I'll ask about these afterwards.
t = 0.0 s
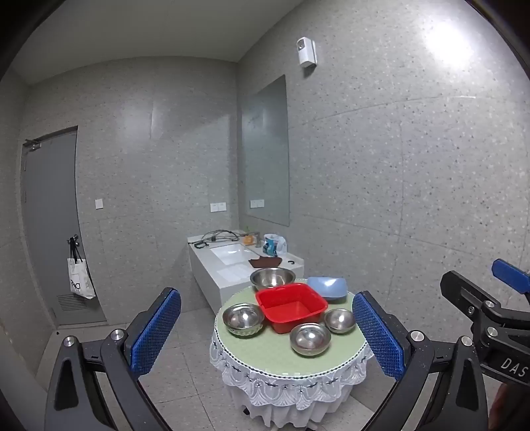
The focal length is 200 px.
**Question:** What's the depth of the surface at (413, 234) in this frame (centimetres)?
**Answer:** 70.5 cm, roughly.

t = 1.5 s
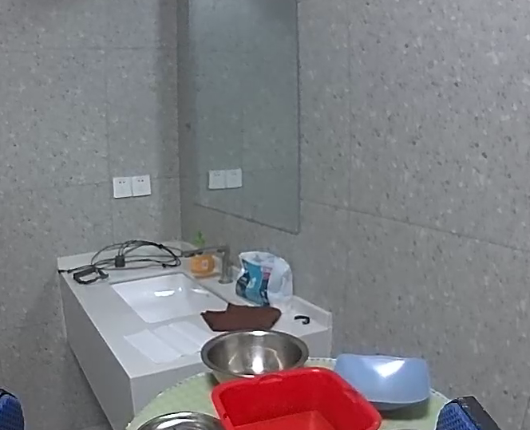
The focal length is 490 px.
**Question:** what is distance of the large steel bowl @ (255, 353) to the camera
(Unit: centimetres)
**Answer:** Roughly 96.6 cm.

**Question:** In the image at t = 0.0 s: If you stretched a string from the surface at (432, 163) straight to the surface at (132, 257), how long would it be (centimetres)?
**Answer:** Estimated: 238.9 cm.

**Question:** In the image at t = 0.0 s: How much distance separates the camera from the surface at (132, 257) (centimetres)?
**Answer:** 177.8 cm or so.

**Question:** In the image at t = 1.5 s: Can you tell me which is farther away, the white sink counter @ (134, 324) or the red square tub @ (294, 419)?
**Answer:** The white sink counter, by depth.

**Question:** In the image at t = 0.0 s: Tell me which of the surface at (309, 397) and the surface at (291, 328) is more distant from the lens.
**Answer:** The surface at (291, 328) is farther.

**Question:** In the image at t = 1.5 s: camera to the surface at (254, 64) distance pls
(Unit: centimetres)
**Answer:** Roughly 165.0 cm from the viewpoint.

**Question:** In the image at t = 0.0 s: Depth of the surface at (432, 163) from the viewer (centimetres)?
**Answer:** 56.8 cm.

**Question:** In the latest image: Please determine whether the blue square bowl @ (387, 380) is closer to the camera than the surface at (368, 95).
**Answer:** Yes

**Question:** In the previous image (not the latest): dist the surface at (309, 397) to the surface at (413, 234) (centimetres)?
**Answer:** My estimate is 73.0 cm.

